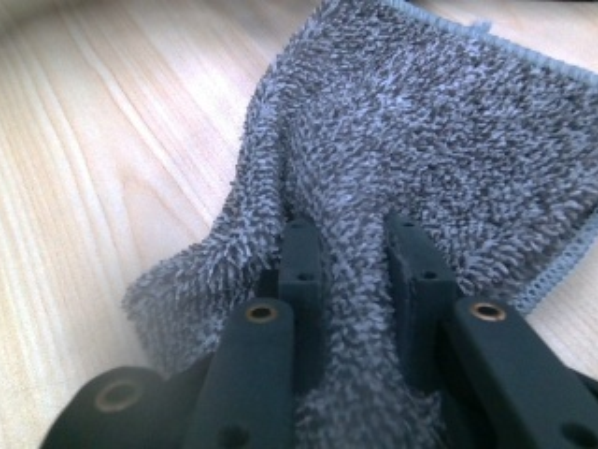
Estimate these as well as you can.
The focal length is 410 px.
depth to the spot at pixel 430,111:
11.8 centimeters
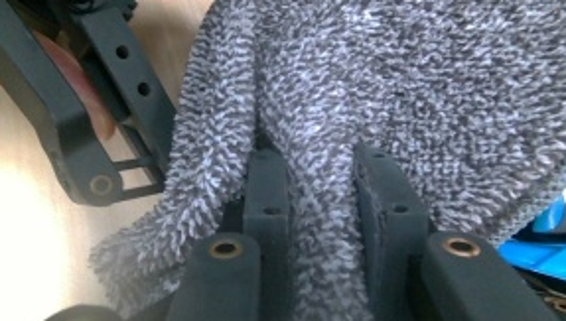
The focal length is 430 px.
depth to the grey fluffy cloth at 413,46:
10.3 centimeters
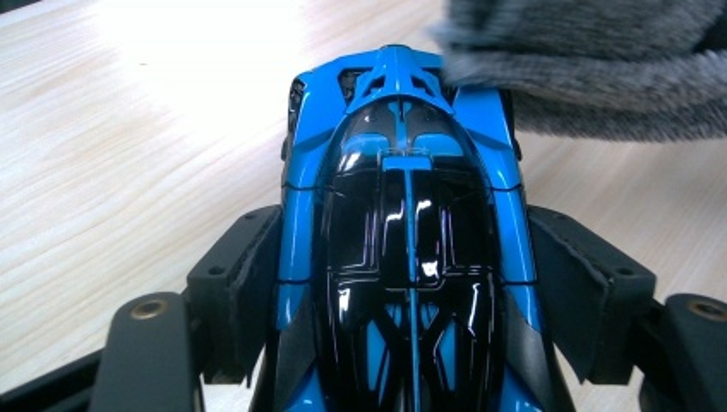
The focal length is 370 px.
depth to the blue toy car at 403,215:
7.6 centimeters
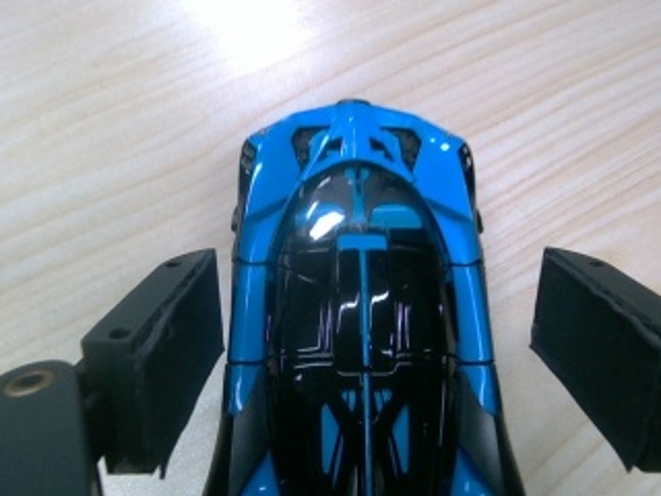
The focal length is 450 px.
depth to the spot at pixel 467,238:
9.9 centimeters
